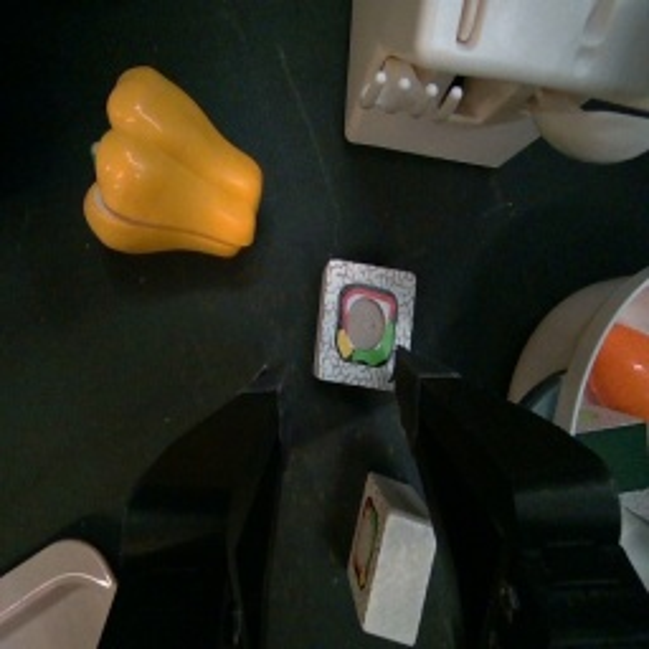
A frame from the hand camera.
<question>Please report the distance between the lens and the spot at pixel [500, 373]. Give it in metres.</question>
<answer>Around 0.184 m.</answer>
<question>Please report the distance between the lens and the spot at pixel [305, 115]. Give it in metres.</question>
<answer>Around 0.179 m.</answer>
<question>Please report the distance between the lens and the spot at pixel [219, 287]. Give it in metres.</question>
<answer>Around 0.177 m.</answer>
<question>Please report the distance between the lens and the spot at pixel [112, 272]. Give it in metres.</question>
<answer>Around 0.174 m.</answer>
